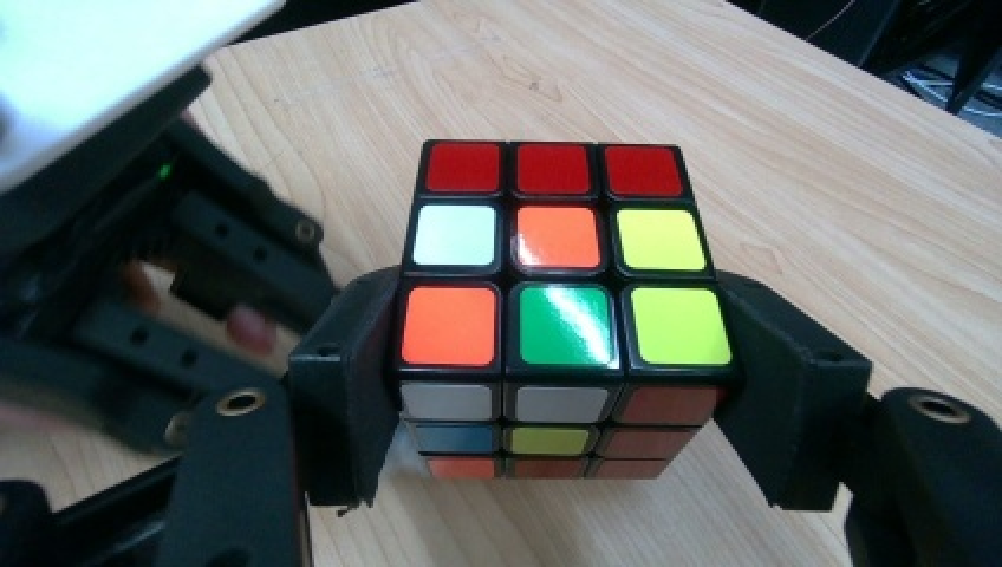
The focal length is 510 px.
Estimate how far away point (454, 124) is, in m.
0.284
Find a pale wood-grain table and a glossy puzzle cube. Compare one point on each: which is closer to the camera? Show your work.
Pale wood-grain table: pixel (825, 152), depth: about 27.7 cm
Glossy puzzle cube: pixel (565, 310), depth: about 8.4 cm
Compare the depths: 8.4 < 27.7
Closer to the camera: glossy puzzle cube
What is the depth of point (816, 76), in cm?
32.7
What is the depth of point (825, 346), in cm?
6.8
